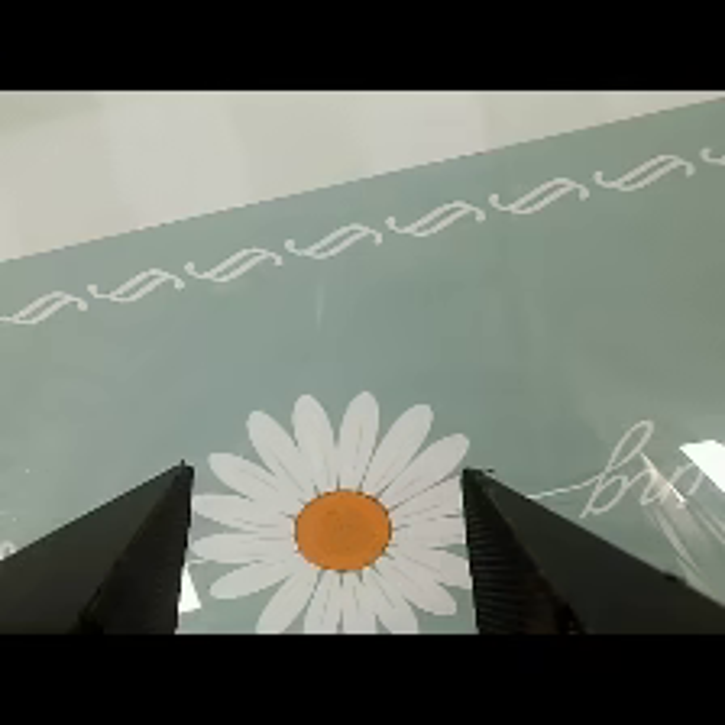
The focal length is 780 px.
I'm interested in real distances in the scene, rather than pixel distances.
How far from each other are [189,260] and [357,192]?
0.061 meters

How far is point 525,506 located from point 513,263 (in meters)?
0.177

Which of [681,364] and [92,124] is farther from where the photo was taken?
[681,364]

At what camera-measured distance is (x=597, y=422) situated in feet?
0.953

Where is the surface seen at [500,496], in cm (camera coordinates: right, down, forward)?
(2.2, 1.7, 10.7)

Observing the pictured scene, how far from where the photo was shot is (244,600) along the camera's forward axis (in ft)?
1.033

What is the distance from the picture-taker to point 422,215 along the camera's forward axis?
0.854 feet

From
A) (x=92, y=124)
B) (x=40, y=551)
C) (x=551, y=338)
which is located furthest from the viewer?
(x=551, y=338)

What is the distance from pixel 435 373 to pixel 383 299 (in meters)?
0.034

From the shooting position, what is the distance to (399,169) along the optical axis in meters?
0.255

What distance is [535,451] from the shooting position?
294mm

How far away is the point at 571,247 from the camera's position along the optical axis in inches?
10.46

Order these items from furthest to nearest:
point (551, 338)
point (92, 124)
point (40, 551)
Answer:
point (551, 338), point (92, 124), point (40, 551)

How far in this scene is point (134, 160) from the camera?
250 mm

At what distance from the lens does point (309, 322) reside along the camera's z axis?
0.272 meters

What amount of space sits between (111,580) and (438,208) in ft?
0.663

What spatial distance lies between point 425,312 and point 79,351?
0.122 meters

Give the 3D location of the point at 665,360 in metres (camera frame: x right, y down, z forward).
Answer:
(0.119, -0.005, 0.282)

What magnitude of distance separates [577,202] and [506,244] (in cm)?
2.7

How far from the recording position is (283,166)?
253 mm

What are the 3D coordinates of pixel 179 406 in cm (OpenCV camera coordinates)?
(-5.7, 1.1, 28.2)

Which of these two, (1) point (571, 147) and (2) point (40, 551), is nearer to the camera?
(2) point (40, 551)

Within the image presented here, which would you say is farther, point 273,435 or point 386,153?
point 273,435
